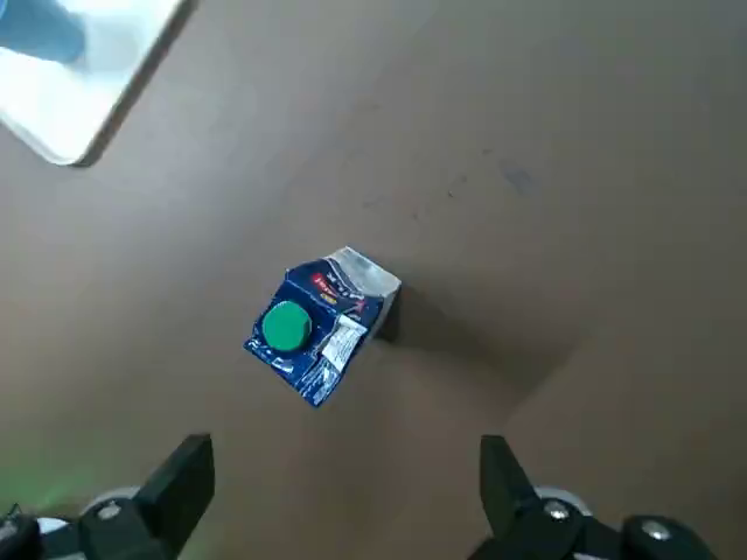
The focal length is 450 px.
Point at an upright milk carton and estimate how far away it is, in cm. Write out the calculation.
Position in the image: (313, 330)
Opposite edges: (280, 286), (361, 346)
Apparent size = √((361 - 280)² + (346 - 286)²) = 101 px
True size ≈ 7.0 cm
Distance = focal length · true size / apparent size = 450 · 7.0 / 101 = 31.2 cm
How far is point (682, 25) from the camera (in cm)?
42.1
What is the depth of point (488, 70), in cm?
45.0
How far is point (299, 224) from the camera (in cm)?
49.5
